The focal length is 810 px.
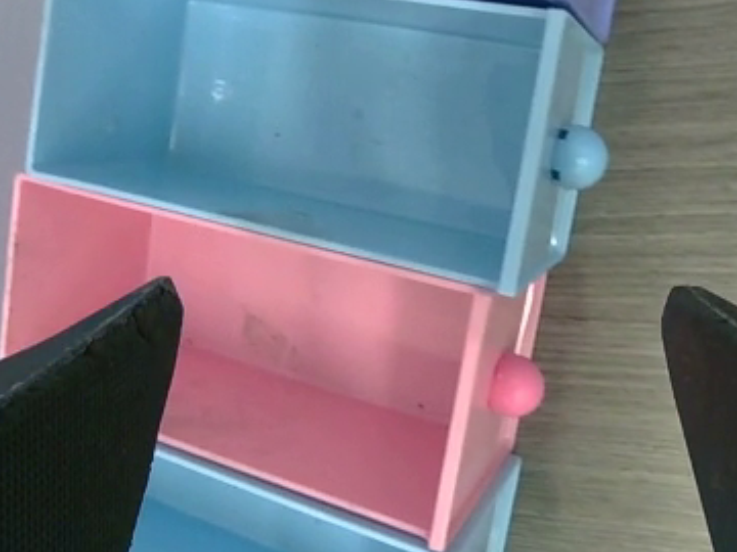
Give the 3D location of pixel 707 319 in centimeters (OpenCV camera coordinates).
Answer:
(5.5, 0.7, 12.6)

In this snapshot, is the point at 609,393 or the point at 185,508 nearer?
the point at 609,393

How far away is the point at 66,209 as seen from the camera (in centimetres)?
29.4

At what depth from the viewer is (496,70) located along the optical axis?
0.894 ft

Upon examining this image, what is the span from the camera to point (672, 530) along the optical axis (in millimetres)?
272

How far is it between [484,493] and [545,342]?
0.056m

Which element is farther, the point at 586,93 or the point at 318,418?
the point at 318,418

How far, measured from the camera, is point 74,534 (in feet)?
0.369

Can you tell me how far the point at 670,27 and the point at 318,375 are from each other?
0.182 metres

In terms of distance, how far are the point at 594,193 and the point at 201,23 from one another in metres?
0.168

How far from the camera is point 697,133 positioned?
0.819 ft

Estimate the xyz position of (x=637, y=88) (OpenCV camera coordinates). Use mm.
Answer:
(89, -62, 255)

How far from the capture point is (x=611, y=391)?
27.4cm

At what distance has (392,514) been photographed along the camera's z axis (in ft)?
0.774

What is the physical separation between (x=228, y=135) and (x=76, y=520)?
228 millimetres

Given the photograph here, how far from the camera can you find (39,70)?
0.865 ft

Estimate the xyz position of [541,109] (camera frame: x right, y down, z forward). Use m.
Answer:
(0.043, -0.042, 0.196)

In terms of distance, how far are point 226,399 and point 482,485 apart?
9.8cm

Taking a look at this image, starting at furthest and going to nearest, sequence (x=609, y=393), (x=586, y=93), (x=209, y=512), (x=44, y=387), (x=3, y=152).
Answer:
(x=209, y=512) > (x=3, y=152) > (x=609, y=393) > (x=586, y=93) > (x=44, y=387)

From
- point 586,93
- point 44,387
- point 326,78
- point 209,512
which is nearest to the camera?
point 44,387

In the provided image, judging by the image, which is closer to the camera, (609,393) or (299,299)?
(609,393)

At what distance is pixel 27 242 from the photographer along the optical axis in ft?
0.927

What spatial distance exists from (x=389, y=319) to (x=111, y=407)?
7.32 inches
